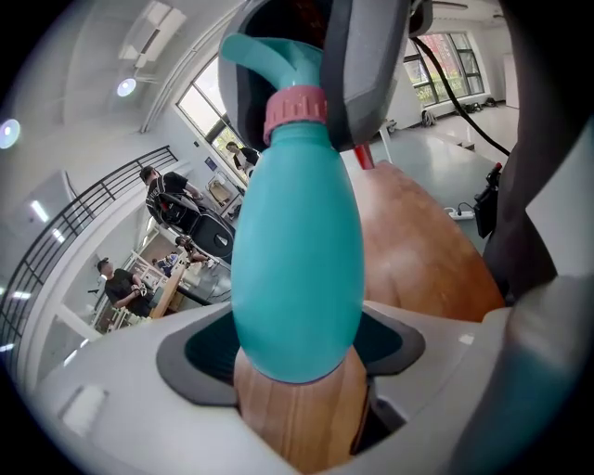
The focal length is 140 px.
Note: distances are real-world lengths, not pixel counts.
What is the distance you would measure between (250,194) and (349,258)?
6.7 cm

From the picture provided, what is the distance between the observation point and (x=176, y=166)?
3277 millimetres

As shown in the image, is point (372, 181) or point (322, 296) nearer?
point (322, 296)

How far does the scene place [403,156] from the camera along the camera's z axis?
5.782 ft

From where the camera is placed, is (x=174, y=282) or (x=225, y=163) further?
(x=225, y=163)

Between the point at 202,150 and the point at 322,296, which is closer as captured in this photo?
the point at 322,296

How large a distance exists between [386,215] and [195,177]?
18.329 ft

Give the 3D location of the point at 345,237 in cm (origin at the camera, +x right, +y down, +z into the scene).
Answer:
(2.6, 0.3, 7.2)

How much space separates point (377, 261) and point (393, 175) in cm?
30.5

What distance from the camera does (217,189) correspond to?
404.1 centimetres

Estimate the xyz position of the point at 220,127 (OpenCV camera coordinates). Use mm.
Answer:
(-2225, -3094, 3218)

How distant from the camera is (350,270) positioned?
0.239 feet

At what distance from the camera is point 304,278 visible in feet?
0.220

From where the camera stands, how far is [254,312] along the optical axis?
71 millimetres

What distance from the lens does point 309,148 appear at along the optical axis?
7.1 centimetres

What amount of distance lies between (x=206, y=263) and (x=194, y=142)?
3647 mm

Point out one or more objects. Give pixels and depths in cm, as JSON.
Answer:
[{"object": "pink collar", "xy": [294, 107], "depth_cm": 6.5}]

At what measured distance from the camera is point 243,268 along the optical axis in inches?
2.94
